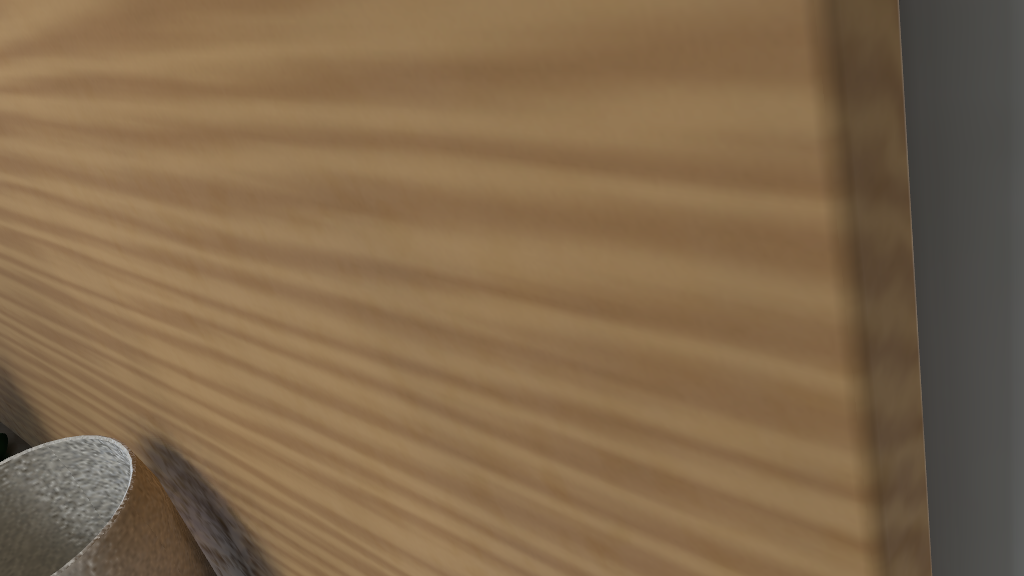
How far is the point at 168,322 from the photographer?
3.503ft

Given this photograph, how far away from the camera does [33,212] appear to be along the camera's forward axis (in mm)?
1196

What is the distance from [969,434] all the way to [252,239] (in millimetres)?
546

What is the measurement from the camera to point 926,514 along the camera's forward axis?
1.699ft

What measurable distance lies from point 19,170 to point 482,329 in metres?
0.785

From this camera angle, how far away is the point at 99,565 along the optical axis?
118.0 centimetres

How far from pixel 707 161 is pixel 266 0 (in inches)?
12.10

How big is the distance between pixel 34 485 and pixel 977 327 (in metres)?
1.365

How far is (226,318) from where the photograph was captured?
93.2cm

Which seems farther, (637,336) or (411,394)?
(411,394)

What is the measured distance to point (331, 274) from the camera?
2.367ft

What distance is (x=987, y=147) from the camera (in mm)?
452

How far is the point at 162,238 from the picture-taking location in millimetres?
930

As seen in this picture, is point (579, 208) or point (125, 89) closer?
point (579, 208)

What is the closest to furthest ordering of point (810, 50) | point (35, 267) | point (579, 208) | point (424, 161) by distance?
point (810, 50) < point (579, 208) < point (424, 161) < point (35, 267)

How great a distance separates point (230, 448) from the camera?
46.56 inches

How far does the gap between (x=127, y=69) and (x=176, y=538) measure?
771mm

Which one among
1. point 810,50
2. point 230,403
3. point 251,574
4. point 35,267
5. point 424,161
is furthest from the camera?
point 251,574

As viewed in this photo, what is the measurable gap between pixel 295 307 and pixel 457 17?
397 millimetres

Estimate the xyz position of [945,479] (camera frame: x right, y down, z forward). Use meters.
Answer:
(0.265, 0.117, 0.585)

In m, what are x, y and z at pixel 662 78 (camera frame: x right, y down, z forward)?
(0.064, -0.089, 0.404)

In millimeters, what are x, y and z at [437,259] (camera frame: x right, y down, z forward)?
(-47, -18, 606)

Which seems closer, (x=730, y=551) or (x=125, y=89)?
(x=730, y=551)
